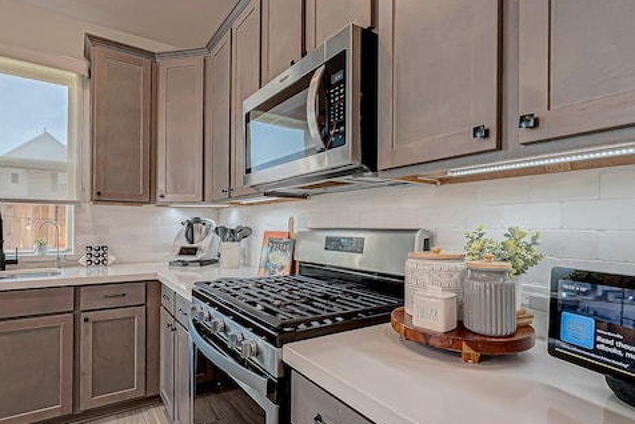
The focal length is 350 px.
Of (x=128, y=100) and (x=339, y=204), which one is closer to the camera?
(x=339, y=204)

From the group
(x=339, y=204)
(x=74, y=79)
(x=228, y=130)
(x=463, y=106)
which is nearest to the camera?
(x=463, y=106)

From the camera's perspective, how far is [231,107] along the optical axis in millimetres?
2150

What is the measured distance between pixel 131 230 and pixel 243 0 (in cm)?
188

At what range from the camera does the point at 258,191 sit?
5.99 feet

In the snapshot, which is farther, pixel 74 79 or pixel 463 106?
pixel 74 79

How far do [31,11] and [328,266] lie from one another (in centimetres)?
277

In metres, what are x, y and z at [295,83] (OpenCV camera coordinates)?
(-0.09, -0.50, 1.41)

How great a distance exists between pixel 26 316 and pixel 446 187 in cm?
226

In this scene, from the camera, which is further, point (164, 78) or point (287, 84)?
point (164, 78)

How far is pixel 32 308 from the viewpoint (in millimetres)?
1862

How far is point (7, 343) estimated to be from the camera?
5.88 feet

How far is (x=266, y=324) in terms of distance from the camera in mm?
992

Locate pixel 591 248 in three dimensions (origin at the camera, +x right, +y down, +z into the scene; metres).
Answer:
(0.71, 0.10, 0.98)

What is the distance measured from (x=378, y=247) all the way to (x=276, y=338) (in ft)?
2.24

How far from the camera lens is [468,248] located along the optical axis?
1.04 meters

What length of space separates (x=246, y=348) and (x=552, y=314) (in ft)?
2.57

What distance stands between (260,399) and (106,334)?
5.25 ft

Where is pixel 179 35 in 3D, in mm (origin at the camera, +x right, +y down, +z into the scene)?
(-1194, -1508, 3010)

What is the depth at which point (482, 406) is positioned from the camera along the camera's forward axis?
641mm

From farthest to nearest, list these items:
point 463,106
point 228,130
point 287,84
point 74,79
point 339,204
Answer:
point 74,79 → point 228,130 → point 339,204 → point 287,84 → point 463,106

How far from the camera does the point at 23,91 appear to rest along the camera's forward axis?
7.93ft

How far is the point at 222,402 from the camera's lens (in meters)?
1.26
